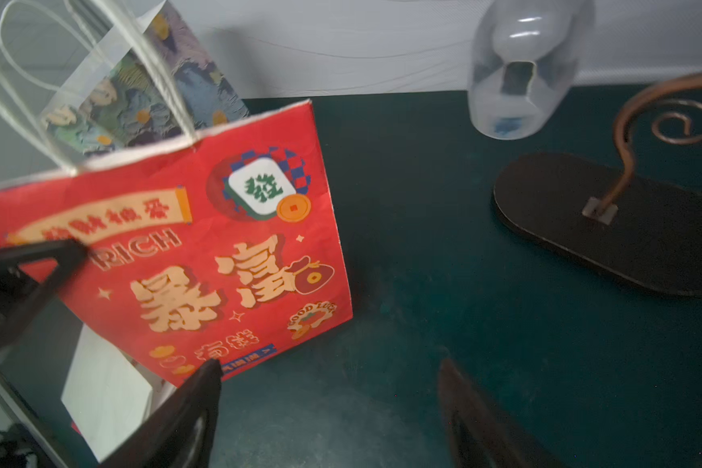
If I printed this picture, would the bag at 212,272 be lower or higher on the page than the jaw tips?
higher

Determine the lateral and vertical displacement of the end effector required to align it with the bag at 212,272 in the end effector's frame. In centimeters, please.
left 9.7cm, down 5.1cm

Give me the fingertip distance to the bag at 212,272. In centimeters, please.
around 16.4cm

